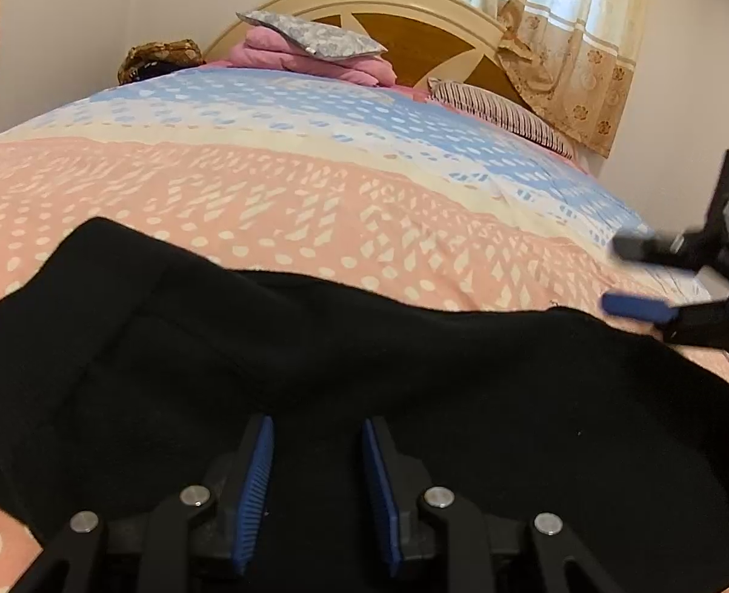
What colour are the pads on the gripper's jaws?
Blue
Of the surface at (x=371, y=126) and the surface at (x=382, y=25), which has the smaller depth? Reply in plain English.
Of the surface at (x=371, y=126) and the surface at (x=382, y=25), the one in front from the camera's view is the surface at (x=371, y=126).
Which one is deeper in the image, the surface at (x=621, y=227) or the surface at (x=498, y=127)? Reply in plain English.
Measured from the camera, the farther of the surface at (x=498, y=127) and the surface at (x=621, y=227) is the surface at (x=498, y=127).
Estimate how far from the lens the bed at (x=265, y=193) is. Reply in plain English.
The camera's distance to the bed at (x=265, y=193) comes out to 24.6 centimetres.
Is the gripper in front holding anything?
No, its jaws are open over the black fabric with nothing clearly gripped between them.
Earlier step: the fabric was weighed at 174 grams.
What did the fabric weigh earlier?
It weighed 174 grams.
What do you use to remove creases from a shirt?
An iron
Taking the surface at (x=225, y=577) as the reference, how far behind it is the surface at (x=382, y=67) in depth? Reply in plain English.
The distance from the camera to the surface at (x=382, y=67) minus the distance to the surface at (x=225, y=577) comes out to 108.3 centimetres.
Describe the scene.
A black piece of fabric lies on a bed with a patterned peach, cream and blue cover. Folded pink bedding and pillows sit near a curved headboard, with a patterned curtain to the right. Gripper jaws are in the foreground, and part of another gripper shows at the right edge.
